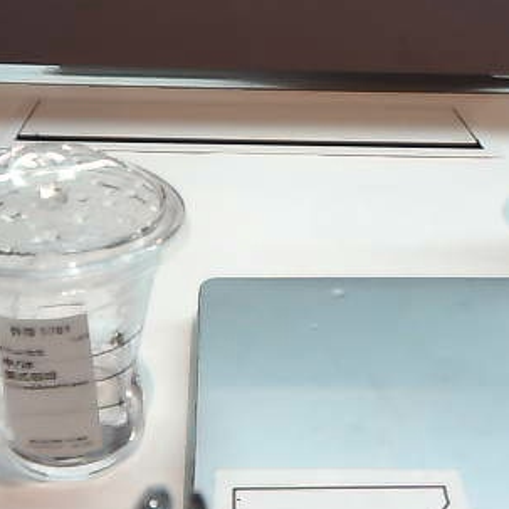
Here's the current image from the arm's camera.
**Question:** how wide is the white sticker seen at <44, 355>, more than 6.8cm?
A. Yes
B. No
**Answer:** B

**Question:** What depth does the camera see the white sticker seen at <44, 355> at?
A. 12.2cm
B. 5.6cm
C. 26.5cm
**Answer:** C

